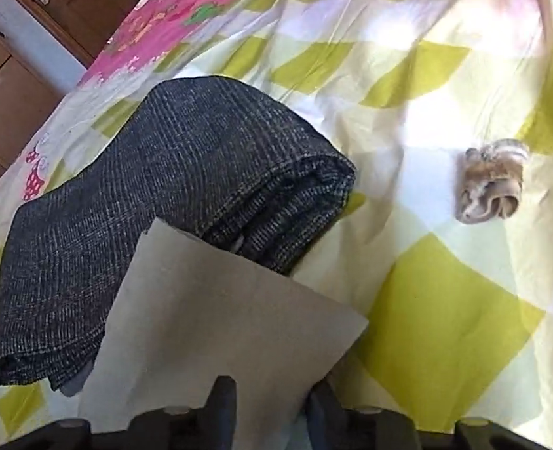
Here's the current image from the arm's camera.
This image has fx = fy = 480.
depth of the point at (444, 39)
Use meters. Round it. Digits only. 0.26
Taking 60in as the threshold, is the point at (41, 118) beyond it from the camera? Yes.
